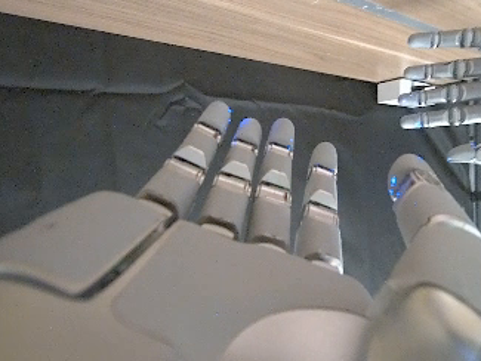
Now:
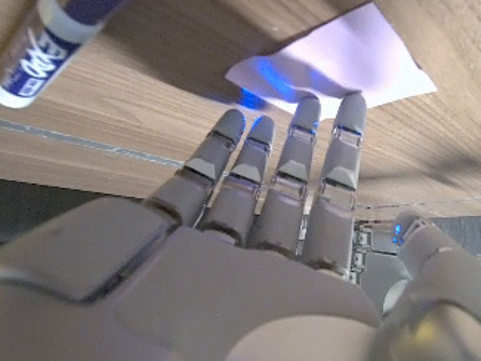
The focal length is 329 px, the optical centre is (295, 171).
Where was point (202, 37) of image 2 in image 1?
out of view
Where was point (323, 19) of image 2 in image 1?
out of view
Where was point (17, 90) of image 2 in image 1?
out of view
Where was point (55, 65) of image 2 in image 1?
out of view
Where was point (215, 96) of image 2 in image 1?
out of view
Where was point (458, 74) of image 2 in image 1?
out of view
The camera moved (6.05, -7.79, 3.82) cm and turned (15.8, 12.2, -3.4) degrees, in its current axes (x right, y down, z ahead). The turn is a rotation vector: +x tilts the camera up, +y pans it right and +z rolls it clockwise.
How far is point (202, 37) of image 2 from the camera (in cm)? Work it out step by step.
Same point in image 1: out of view, so can't triangulate
Depth ≈ 13.5 cm
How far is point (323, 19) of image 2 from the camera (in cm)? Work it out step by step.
Same point in image 1: out of view, so can't triangulate
Depth ≈ 12.2 cm
